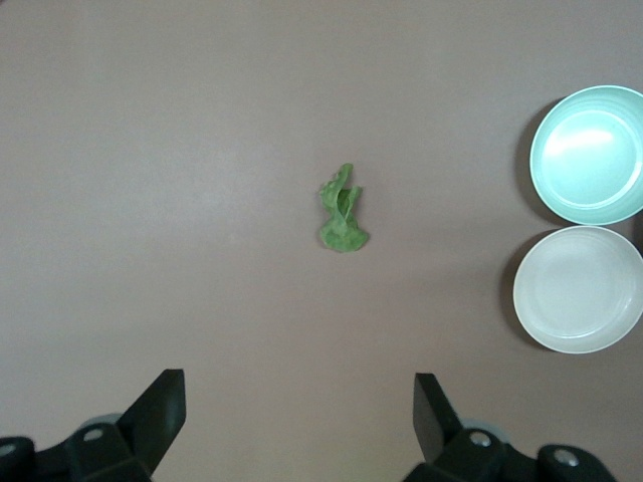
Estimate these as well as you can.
Distance of the green plate at [591, 155] from the lens? ~576 millimetres
How far off is the surface at [281, 169] from whoever took this picture? ~603 millimetres
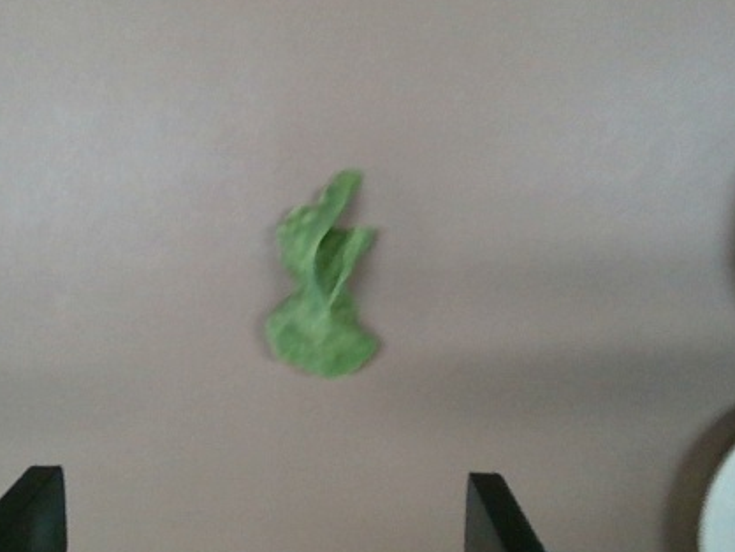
Distance of the surface at [0, 204] from the lens? ~435 millimetres
How far off is the lettuce at [322, 283] from whoever took this picture? ~422 millimetres
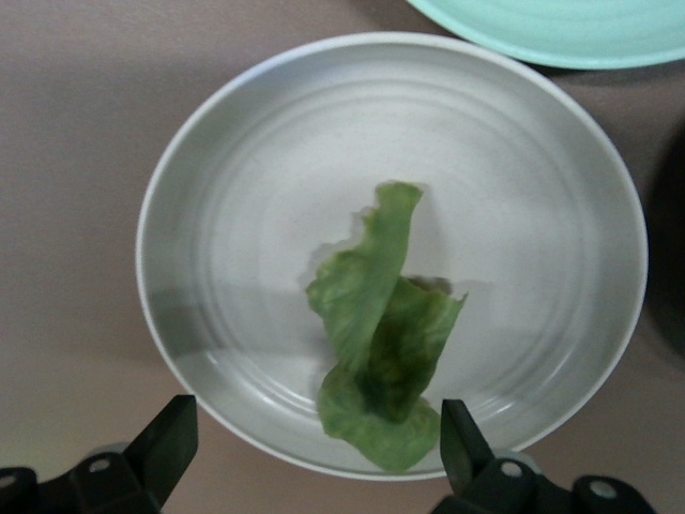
Distance of the surface at [659, 190] from the lens? ~163 millimetres
How far off is the beige plate at [535, 214] from whoever took this picture? ~161 millimetres
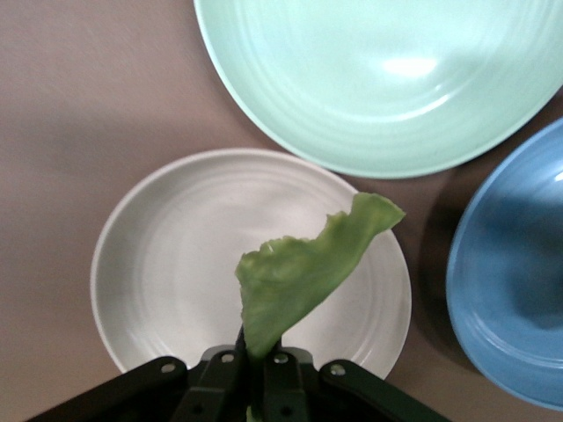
Distance of the beige plate at [149, 264] from the lens? ~225 millimetres
How far off is the mint green plate at [378, 80] from whoever took this picture? ~189 millimetres
